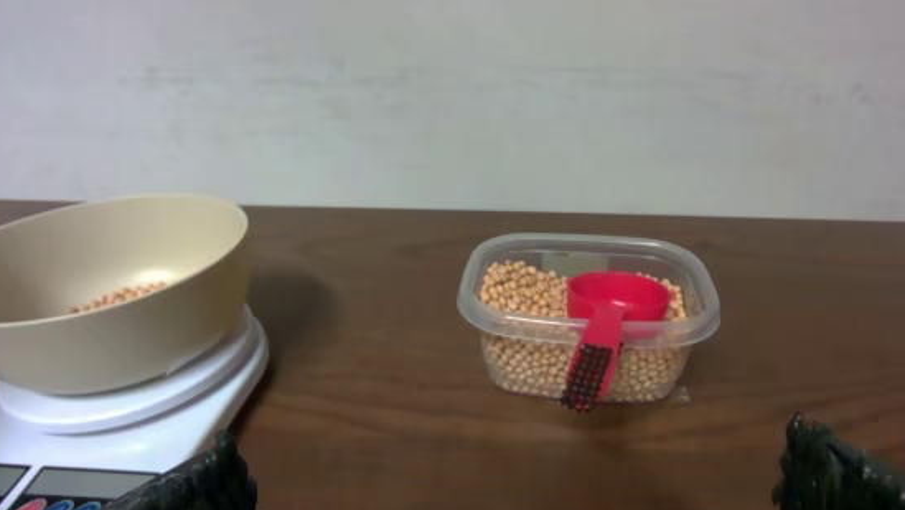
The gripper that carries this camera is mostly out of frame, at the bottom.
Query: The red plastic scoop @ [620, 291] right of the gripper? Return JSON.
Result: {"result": true}
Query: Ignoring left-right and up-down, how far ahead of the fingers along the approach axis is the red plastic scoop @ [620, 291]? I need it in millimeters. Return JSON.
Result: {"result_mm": 254}
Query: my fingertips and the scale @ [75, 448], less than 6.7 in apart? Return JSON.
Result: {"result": false}
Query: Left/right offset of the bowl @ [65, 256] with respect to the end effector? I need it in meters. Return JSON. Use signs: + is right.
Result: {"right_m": -0.297}
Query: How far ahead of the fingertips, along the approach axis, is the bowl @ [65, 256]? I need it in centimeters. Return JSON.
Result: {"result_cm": 26.1}
